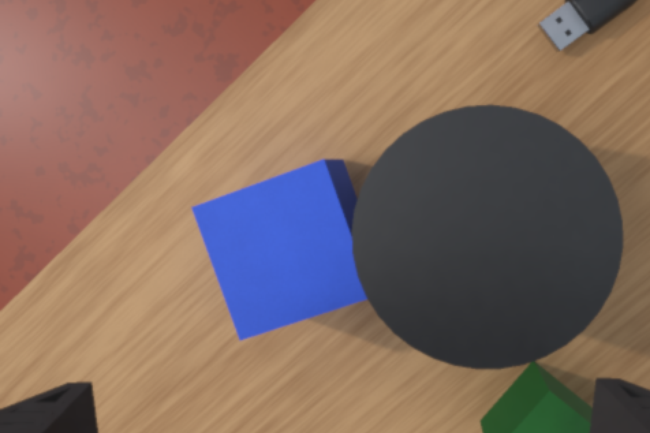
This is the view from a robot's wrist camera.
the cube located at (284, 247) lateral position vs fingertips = left: 1.8 centimeters
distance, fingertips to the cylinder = 5.2 centimeters
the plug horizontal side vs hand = right
